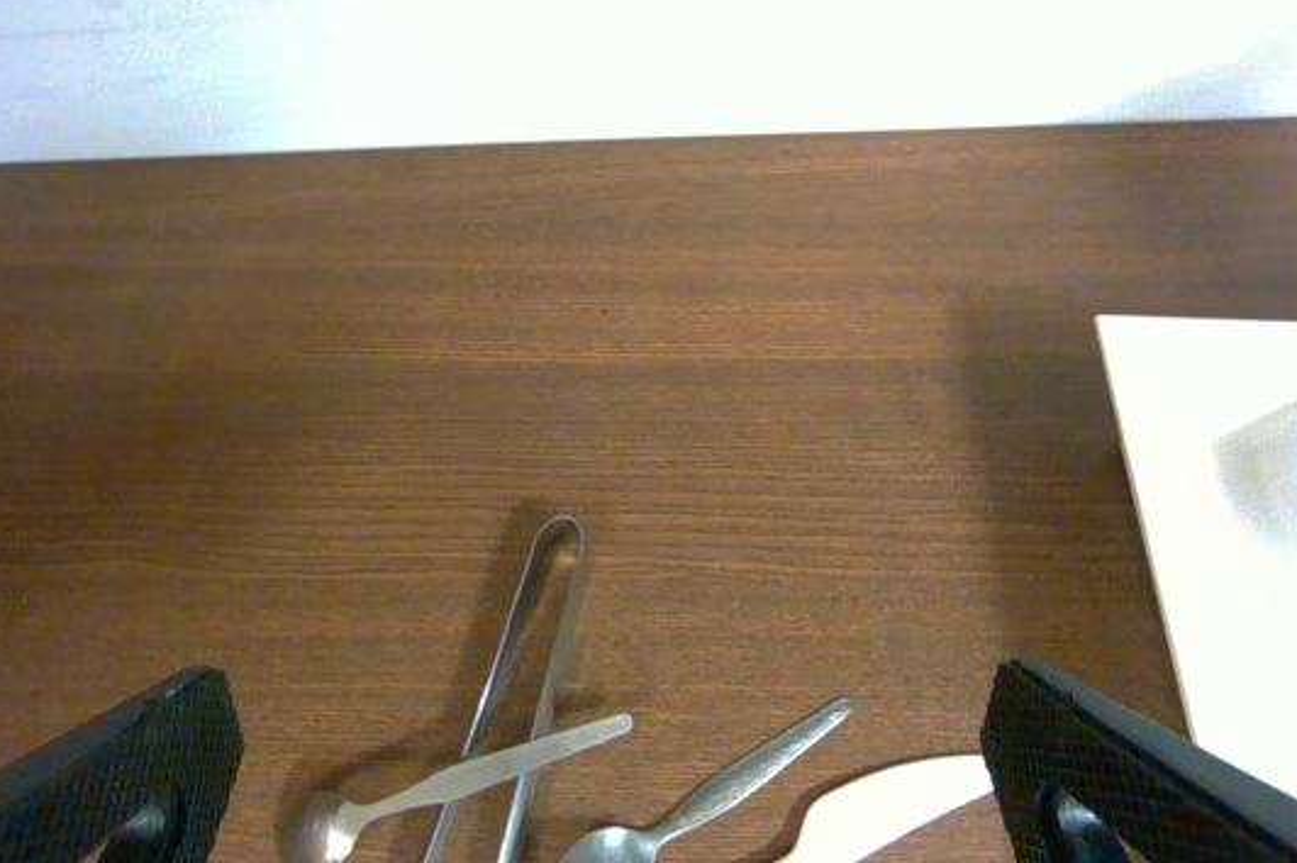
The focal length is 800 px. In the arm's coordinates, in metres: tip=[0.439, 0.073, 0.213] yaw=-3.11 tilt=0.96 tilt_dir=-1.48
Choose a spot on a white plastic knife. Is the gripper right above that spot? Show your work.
White plastic knife: pixel (910, 793)
Spot straight below the gripper: (659, 807)
Offset right in the picture ≈ 0.090 m
Offset up in the picture ≈ 0.005 m
Picture right, in the arm's axes = (cos(yaw), sin(yaw)) = (cos(-3.11), sin(-3.11)) = (-1.000, -0.032)
Picture up, in the arm's axes = (-sin(yaw), cos(yaw)) = (0.032, -1.000)
Move = offset right * picture right + offset up * picture up = 0.090 * (-1.000, -0.032) + 0.005 * (0.032, -1.000) = (-0.090, -0.008) m
New position = tip + move = (0.439, 0.073) + (-0.090, -0.008) = (0.349, 0.065) m
Distance to move = sqrt((-0.090)^2 + (-0.008)^2) = 0.090 m
Lined up (within 0.02 m)? 0.090 >= 0.02, so no
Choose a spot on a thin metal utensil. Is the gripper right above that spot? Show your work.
Thin metal utensil: pixel (561, 525)
Spot straight below the gripper: (659, 807)
Offset right in the picture ≈ -0.041 m
Offset up in the picture ≈ 0.110 m
Picture right, in the arm's axes = (cos(yaw), sin(yaw)) = (cos(-3.11), sin(-3.11)) = (-1.000, -0.032)
Picture up, in the arm's axes = (-sin(yaw), cos(yaw)) = (0.032, -1.000)
Move = offset right * picture right + offset up * picture up = -0.041 * (-1.000, -0.032) + 0.110 * (0.032, -1.000) = (0.045, -0.109) m
New position = tip + move = (0.439, 0.073) + (0.045, -0.109) = (0.484, -0.036) m
Distance to move = sqrt(0.045^2 + (-0.109)^2) = 0.118 m
Lined up (within 0.02 m)? 0.118 >= 0.02, so no
